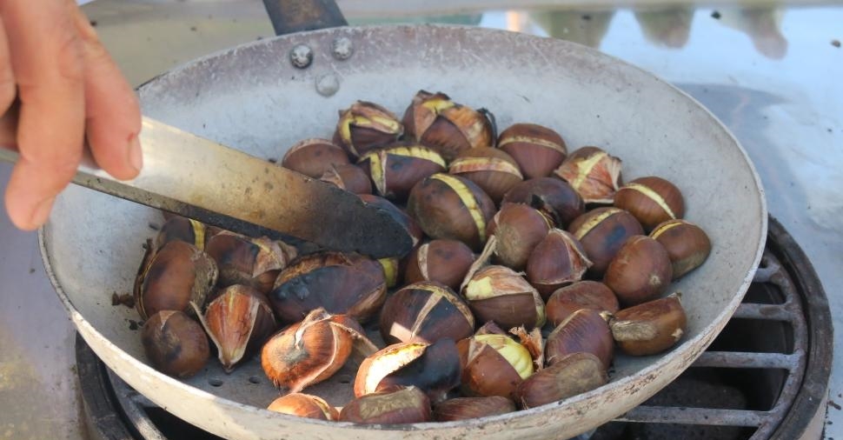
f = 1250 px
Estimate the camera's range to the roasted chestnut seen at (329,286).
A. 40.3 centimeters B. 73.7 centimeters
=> A
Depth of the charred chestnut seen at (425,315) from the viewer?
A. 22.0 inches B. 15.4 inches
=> B
